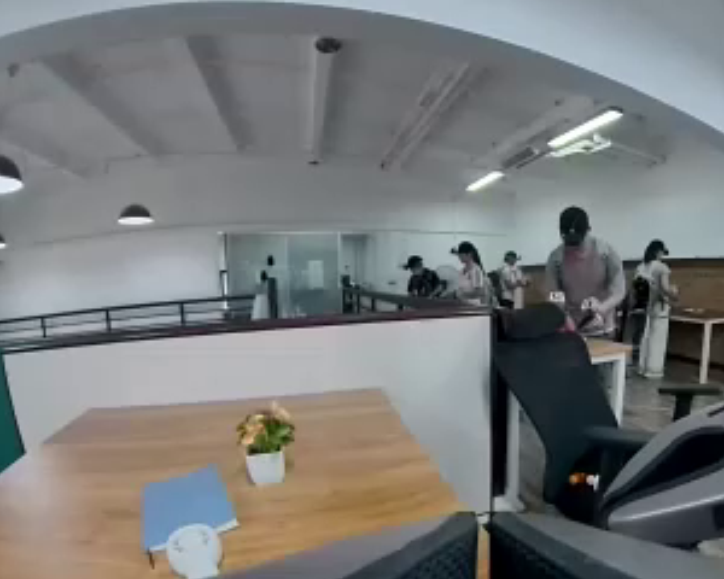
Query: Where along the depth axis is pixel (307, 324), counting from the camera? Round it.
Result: About 126cm.
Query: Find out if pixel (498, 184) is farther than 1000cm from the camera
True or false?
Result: False.
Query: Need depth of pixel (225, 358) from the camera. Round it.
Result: About 123cm.
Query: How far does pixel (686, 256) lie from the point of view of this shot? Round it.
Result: About 344cm.
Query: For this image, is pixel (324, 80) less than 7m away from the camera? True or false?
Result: True.
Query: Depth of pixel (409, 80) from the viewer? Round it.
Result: About 438cm.
